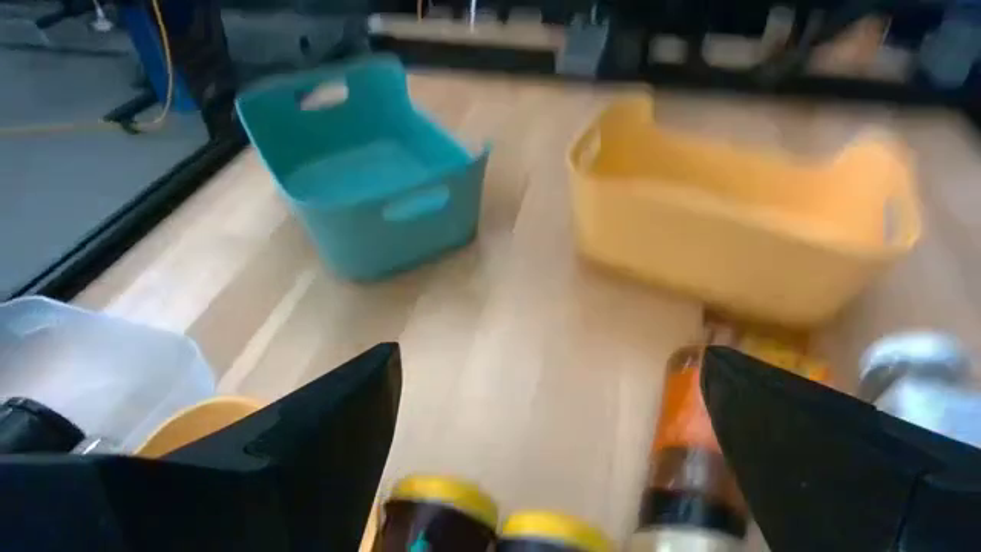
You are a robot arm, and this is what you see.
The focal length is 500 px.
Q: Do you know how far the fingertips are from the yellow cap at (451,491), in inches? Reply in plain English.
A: The distance separating the yellow cap at (451,491) from the fingertips is 4.7 in.
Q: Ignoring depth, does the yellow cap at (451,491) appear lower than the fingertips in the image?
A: Yes.
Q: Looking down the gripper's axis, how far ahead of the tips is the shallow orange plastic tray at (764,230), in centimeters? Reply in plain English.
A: Projected onto the approach axis, the distance from the fingertips to the shallow orange plastic tray at (764,230) comes to 19.5 cm.
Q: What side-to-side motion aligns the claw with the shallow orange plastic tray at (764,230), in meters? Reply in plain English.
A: Seen from the wrist camera, the shallow orange plastic tray at (764,230) is offset from the fingertips by 0.152 m to the right.
